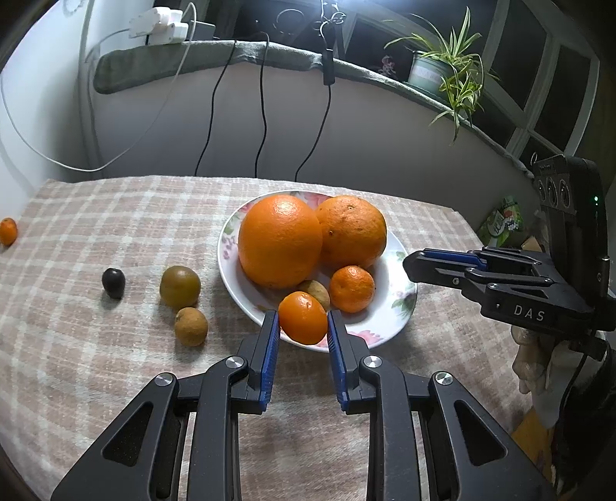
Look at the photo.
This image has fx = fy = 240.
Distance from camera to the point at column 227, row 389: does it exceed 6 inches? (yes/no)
No
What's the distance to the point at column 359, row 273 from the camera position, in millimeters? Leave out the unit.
181
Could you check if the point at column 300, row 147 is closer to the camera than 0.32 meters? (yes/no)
No
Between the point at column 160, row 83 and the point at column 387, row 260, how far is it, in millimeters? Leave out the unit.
451
